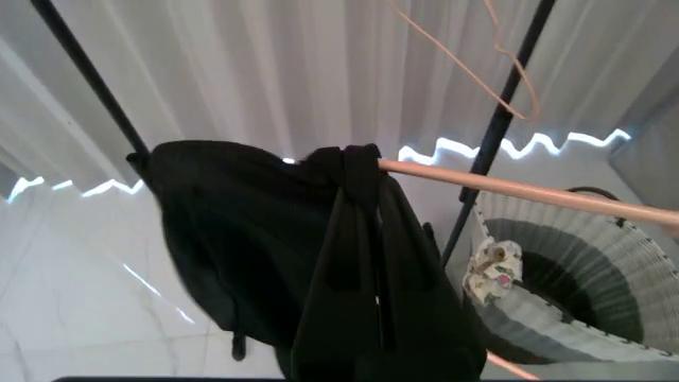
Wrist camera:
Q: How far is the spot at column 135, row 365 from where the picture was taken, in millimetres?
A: 1091 mm, roughly.
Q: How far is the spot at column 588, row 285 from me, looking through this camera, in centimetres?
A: The spot at column 588, row 285 sits about 100.4 cm away.
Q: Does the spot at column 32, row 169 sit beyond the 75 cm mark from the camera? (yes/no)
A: Yes
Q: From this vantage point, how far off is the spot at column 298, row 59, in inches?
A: Its depth is about 45.0 in.
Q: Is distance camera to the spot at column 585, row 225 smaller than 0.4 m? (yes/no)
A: No
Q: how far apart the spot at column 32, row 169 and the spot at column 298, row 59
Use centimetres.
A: 125.4 cm or so.
